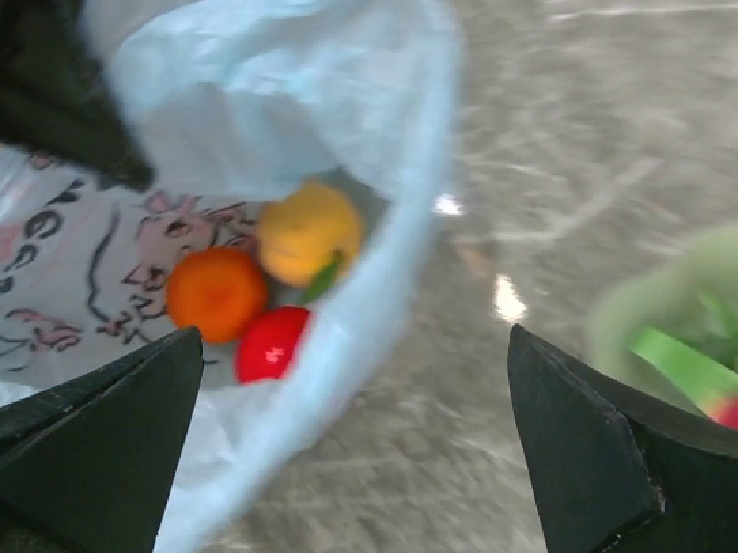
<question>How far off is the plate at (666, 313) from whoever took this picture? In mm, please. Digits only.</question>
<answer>349</answer>
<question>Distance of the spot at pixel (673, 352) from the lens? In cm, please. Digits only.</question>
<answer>31.8</answer>
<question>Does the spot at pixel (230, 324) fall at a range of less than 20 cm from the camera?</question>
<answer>no</answer>
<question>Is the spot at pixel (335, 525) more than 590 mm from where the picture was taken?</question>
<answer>no</answer>
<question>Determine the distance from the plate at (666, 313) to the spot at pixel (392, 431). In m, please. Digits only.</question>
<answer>0.209</answer>
